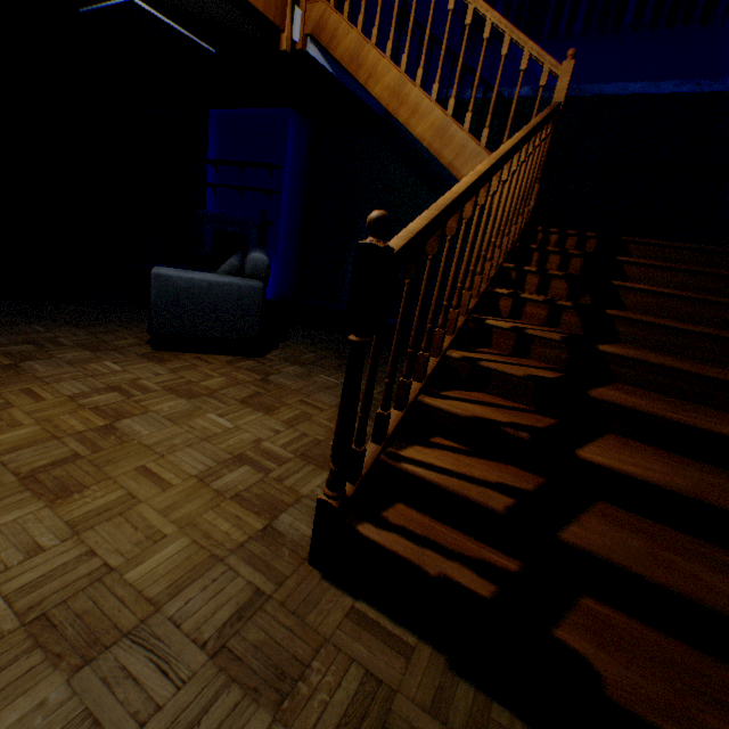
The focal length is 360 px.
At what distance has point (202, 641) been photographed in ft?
3.65

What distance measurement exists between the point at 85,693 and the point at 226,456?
3.71 ft

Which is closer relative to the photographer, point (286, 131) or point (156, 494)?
point (156, 494)

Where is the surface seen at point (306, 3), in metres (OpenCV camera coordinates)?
(-0.62, -3.86, 3.90)

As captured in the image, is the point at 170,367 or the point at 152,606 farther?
the point at 170,367

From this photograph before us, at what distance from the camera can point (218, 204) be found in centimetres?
724

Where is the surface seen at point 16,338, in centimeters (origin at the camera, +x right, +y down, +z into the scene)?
(-298, -22, 312)

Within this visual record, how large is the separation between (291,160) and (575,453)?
260 inches

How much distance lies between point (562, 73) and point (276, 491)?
12.4 ft

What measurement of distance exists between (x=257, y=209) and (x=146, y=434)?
5760 millimetres

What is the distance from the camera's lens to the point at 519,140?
7.05ft

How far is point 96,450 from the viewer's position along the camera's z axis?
6.20ft

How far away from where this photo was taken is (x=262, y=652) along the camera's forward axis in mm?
1113

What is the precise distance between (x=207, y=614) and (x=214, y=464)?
2.80 feet

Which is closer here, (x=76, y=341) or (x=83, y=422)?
(x=83, y=422)

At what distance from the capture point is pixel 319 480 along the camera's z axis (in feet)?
6.43

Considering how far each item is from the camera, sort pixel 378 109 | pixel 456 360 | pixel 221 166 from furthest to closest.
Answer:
1. pixel 221 166
2. pixel 378 109
3. pixel 456 360

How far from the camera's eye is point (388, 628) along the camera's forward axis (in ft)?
4.10

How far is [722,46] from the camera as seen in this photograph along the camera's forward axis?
398cm

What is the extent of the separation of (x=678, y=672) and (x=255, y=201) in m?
7.52

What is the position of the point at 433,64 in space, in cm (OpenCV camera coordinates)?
(102, -446, 541)

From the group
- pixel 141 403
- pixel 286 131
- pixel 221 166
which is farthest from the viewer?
pixel 221 166

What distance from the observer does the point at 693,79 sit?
13.6 feet
